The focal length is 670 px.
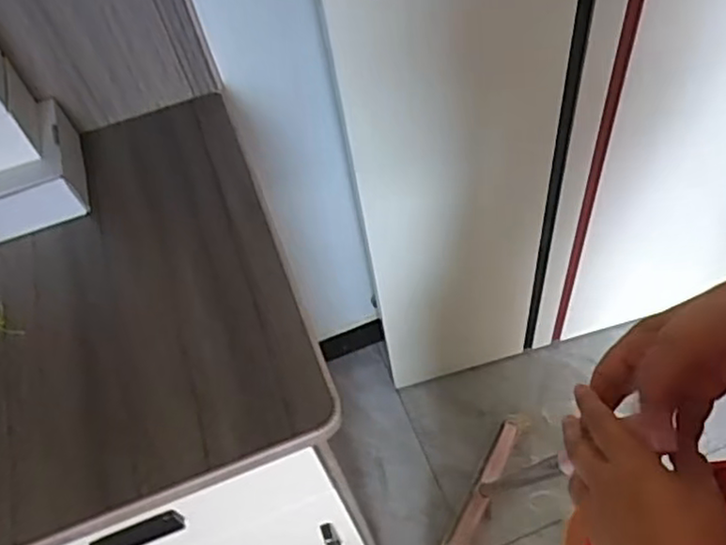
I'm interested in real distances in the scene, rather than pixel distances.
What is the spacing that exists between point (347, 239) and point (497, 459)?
19.03 inches

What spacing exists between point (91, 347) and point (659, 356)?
51.1cm

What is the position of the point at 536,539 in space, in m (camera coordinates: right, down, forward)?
(0.319, 0.491, 1.216)

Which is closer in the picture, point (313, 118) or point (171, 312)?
point (171, 312)

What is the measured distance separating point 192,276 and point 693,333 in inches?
18.46

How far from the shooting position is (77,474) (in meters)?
0.58

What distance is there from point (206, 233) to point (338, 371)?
857 mm

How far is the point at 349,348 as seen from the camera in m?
1.50

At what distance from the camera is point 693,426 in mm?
434

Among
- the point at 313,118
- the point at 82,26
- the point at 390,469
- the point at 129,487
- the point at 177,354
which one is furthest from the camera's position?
the point at 390,469

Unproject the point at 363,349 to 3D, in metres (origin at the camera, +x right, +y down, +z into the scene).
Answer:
(0.003, 0.173, 1.514)

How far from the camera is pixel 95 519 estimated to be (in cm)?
55.2

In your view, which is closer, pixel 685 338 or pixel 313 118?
pixel 685 338

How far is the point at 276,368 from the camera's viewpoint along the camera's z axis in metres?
0.60

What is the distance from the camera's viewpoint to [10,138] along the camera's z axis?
0.68m

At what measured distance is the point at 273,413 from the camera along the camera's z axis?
572 mm

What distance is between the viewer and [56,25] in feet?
2.31

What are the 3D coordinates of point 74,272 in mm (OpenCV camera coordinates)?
(-295, 1, 702)

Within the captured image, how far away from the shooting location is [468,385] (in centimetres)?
143.0

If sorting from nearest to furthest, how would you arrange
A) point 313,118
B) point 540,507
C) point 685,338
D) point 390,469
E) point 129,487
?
point 685,338
point 129,487
point 313,118
point 540,507
point 390,469

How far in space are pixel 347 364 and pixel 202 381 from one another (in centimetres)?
92.6
